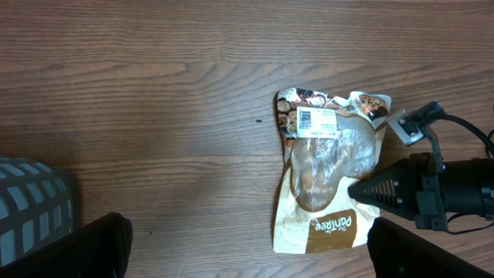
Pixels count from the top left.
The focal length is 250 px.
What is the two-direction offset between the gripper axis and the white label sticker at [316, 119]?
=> right: 90 mm, down: 49 mm
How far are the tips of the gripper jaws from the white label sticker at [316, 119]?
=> 259 mm
